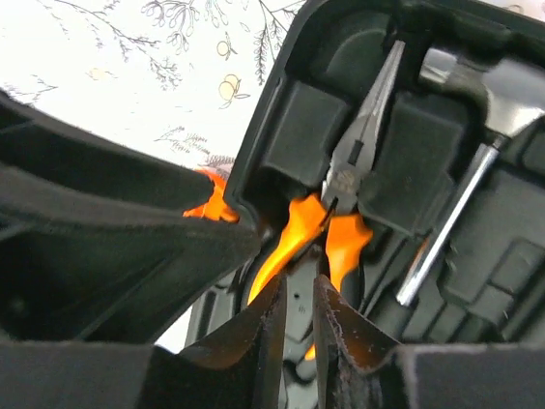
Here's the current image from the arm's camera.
[request] Someone told to hand over the right one of the hammer located at [515, 92] and the pliers located at [330, 212], as seen in this photo, gives the hammer located at [515, 92]. Was that wrong?
A) no
B) yes
[reply] A
[request] On a slide of this picture viewed from its reverse side, which way from the pliers located at [330, 212] is the hammer located at [515, 92], right or left?
A) right
B) left
[reply] B
[request] Relative to the tool case located at [520, 271], is steering to the left a move toward or away from it?
A) away from
B) toward
[reply] A
[request] To get the tool case located at [520, 271] out of the picture by the shortest sideways route, do I slide it left or right?
A) right
B) left
[reply] A
